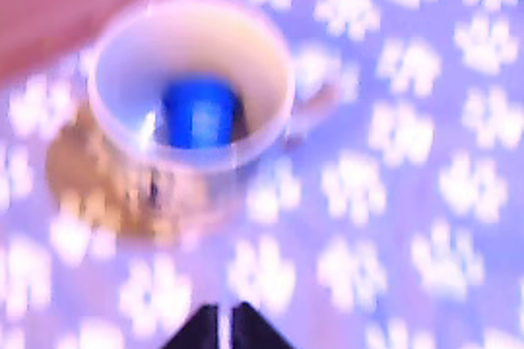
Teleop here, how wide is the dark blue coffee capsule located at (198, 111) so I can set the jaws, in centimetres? About 3.2 cm
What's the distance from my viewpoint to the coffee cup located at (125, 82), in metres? About 0.359 m
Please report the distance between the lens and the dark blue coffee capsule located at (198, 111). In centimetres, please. About 36.0 cm
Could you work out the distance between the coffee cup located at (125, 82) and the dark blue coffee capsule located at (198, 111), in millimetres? About 33 mm
